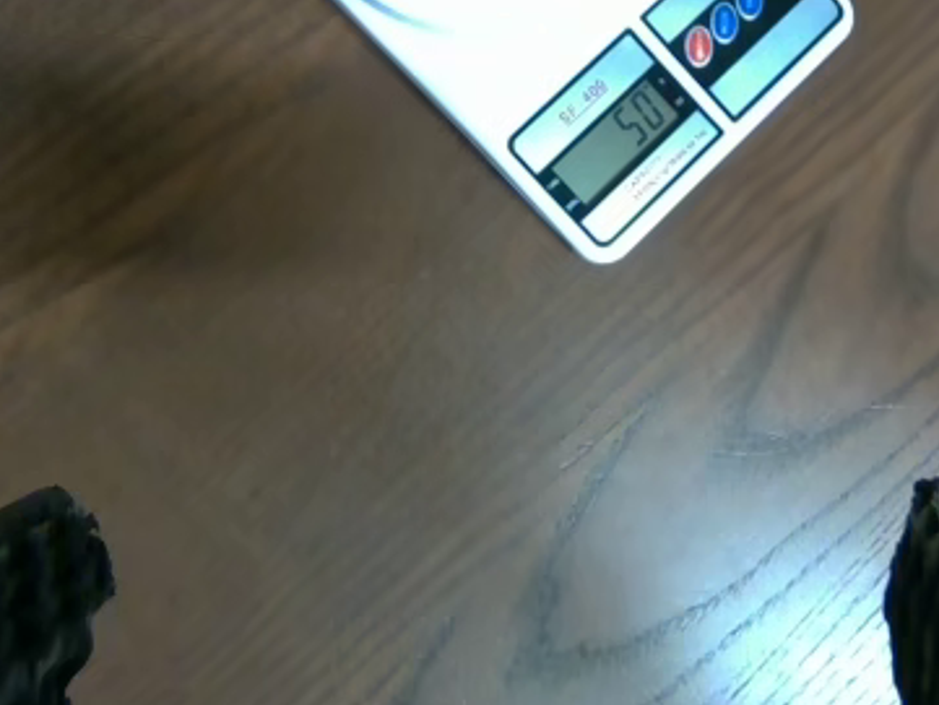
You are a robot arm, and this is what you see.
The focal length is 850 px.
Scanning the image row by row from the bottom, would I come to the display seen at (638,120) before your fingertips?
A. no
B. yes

A

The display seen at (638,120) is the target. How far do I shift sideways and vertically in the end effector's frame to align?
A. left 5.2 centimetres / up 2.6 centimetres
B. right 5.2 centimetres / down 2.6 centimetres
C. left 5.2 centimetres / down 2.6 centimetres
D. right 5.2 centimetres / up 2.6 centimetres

B

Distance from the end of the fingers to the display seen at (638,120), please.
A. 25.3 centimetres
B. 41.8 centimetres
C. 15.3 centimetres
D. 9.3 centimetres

A

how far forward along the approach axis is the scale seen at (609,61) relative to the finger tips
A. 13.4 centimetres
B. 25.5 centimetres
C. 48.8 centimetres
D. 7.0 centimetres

B

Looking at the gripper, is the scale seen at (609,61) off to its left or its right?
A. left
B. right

B

